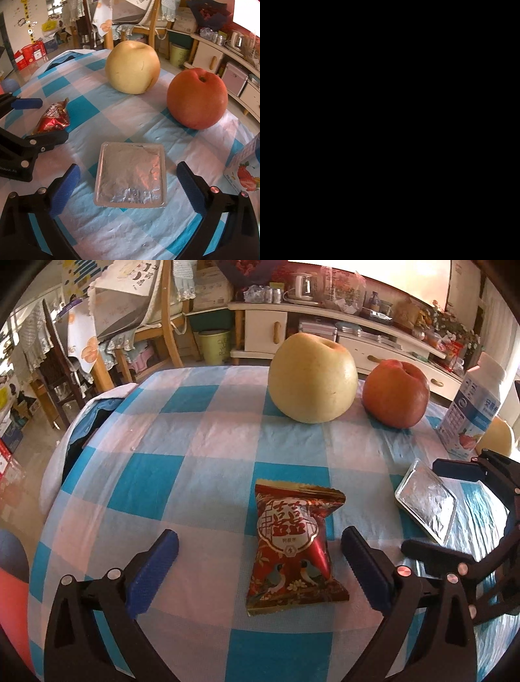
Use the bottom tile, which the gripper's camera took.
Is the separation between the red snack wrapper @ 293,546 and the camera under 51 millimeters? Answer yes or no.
no
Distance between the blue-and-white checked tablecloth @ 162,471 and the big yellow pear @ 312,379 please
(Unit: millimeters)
approx. 129 millimeters
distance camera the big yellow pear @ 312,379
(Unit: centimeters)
approx. 12.6 centimeters
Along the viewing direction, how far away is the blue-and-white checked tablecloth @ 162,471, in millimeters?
approx. 139 millimeters
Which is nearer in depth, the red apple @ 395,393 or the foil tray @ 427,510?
the foil tray
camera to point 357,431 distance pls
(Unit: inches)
approx. 6.6 inches
